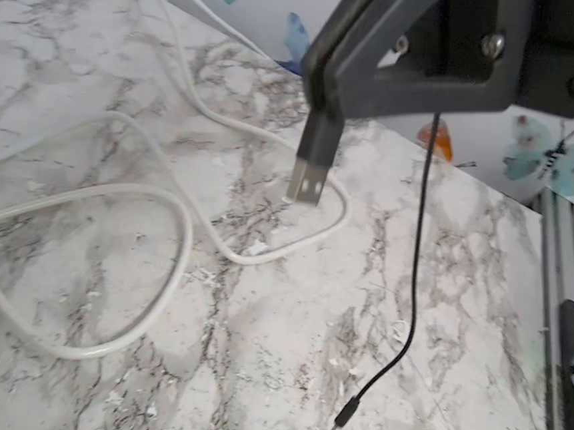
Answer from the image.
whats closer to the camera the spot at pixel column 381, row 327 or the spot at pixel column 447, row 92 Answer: spot at pixel column 447, row 92
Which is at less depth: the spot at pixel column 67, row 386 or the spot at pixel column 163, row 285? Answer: spot at pixel column 67, row 386
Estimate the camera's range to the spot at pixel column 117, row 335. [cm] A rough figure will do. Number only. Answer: 33
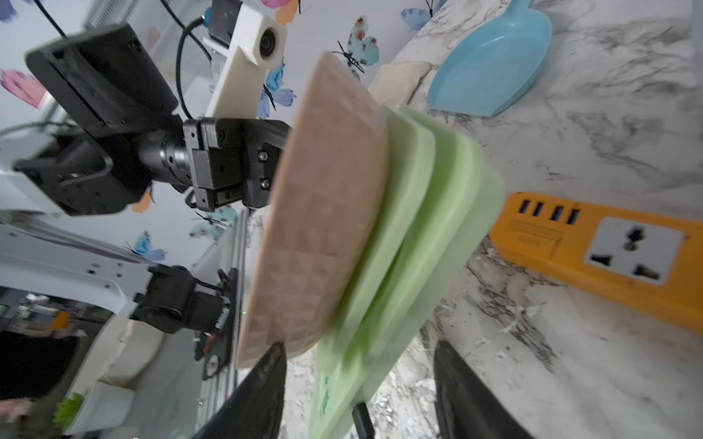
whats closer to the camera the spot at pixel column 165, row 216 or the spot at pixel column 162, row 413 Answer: spot at pixel column 162, row 413
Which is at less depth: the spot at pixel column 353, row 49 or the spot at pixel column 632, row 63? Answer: spot at pixel column 632, row 63
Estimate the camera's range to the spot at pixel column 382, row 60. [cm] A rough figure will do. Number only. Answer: 59
